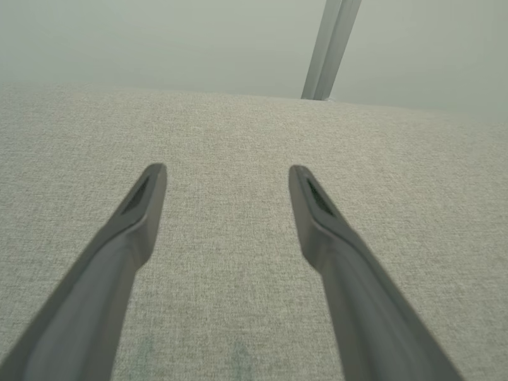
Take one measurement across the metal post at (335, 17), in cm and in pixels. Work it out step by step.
Real size ≈ 7.0 cm
Opposite edges: (322, 14), (353, 23)
Apparent size = √((353 - 322)² + (23 - 14)²) = 32 px
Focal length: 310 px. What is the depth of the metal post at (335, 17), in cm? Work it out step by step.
Distance from the camera = focal length · real size / apparent size = 310 · 7.0 / 32 = 67.8 cm
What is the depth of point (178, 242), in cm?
20.5
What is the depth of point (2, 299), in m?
0.166
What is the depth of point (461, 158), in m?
0.321
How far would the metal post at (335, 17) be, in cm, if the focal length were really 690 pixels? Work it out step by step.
Distance from the camera = focal length · real size / apparent size = 690 · 7.0 / 32 = 150.9 cm
